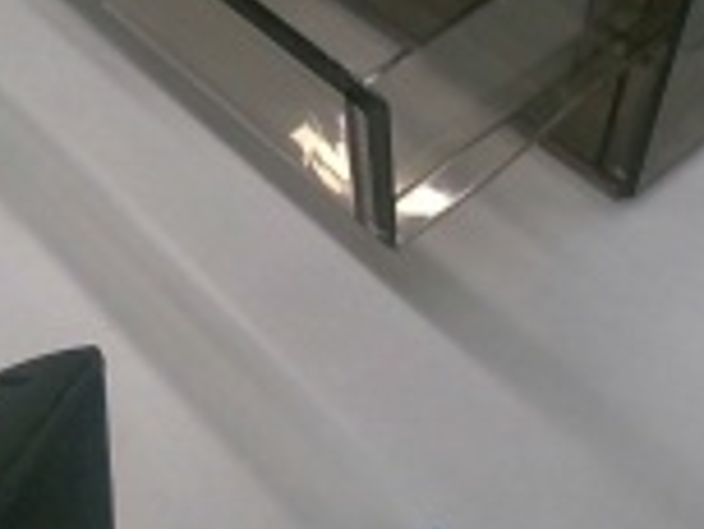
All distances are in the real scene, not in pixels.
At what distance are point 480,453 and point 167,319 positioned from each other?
0.062m

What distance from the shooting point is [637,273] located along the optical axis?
19.0 centimetres

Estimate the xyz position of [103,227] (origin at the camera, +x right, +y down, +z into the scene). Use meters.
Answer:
(-0.050, -0.007, 0.199)

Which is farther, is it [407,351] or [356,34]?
[356,34]

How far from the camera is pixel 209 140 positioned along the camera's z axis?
0.701ft

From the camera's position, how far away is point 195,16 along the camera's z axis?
153 millimetres

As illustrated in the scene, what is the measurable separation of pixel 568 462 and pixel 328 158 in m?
0.065

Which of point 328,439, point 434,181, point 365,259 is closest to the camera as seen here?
point 434,181

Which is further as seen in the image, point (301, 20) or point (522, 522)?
point (301, 20)

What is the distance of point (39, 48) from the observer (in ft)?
0.767

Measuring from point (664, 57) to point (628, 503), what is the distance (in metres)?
0.074

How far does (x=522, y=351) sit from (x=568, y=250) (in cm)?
2.5

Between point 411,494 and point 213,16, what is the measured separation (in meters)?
0.081

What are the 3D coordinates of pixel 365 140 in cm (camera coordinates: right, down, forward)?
(0.2, -1.6, 13.4)

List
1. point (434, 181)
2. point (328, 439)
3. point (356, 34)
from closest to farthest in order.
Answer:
point (434, 181) < point (328, 439) < point (356, 34)

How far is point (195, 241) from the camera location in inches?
7.74

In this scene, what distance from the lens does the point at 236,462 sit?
167 mm

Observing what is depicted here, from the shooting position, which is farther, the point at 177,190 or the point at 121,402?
the point at 177,190

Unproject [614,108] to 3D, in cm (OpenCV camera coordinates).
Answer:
(4.8, -2.8, 18.7)

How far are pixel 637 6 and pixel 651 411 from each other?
0.219 ft

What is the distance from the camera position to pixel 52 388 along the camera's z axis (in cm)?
8.4

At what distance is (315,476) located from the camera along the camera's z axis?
16.5 centimetres

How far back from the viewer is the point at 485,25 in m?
0.140
